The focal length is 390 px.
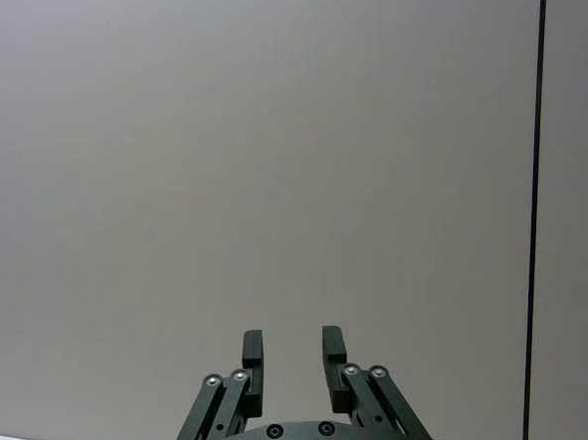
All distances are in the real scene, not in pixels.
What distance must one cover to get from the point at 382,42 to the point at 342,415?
0.346 meters

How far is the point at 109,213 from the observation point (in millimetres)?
412

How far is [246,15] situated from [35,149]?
272mm

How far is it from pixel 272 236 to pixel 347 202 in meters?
0.079

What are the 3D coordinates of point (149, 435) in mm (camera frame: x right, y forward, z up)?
(-160, 424, -240)

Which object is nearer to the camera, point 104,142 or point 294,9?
point 294,9

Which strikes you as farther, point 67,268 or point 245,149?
point 67,268

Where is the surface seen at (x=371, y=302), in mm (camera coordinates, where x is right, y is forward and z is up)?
(71, 361, -76)

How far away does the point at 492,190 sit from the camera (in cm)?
33.0

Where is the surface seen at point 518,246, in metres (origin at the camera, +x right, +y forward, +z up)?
(0.187, 0.329, -0.022)

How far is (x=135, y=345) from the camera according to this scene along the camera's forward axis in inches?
16.50

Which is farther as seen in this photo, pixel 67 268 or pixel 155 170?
pixel 67 268

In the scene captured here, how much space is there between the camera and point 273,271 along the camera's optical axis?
379mm

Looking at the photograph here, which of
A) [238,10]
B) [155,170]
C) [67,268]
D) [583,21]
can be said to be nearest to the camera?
[583,21]

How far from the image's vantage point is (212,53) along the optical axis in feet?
1.227

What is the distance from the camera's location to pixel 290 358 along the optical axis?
1.255ft

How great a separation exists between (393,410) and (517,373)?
0.273 meters

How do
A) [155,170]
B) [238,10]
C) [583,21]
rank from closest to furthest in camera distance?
[583,21] → [238,10] → [155,170]

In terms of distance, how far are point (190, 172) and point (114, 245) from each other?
11.9 centimetres

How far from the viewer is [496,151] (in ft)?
1.071

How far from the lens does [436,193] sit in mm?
340

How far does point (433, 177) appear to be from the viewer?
1.114 ft

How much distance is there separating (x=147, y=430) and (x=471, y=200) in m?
0.411
